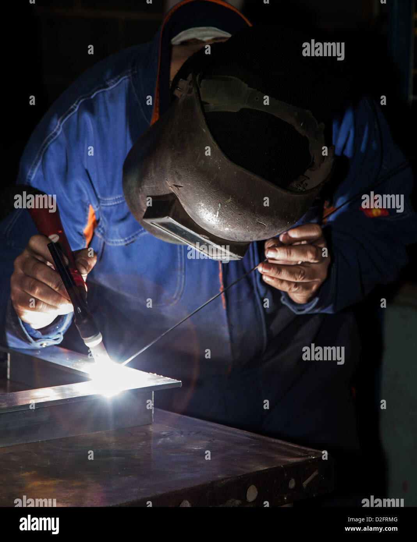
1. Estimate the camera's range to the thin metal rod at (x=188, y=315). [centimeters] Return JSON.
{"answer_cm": 132.5}
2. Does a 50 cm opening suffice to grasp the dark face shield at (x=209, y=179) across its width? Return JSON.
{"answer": true}
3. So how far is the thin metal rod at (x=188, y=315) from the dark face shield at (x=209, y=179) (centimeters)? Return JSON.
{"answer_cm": 26.8}
